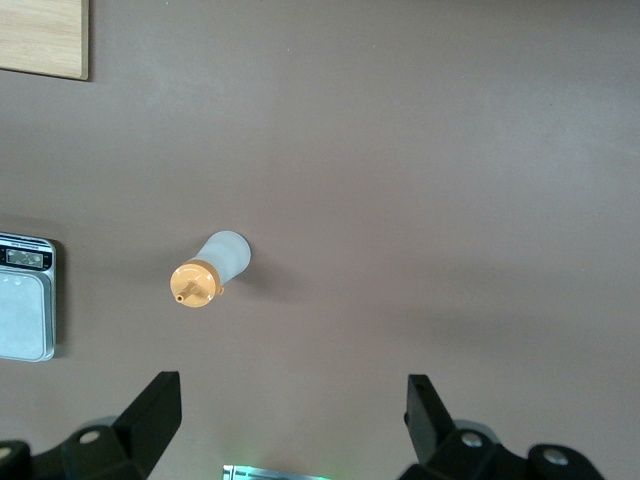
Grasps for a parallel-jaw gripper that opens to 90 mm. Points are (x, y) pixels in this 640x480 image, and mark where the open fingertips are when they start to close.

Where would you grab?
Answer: [[176, 257], [222, 302]]

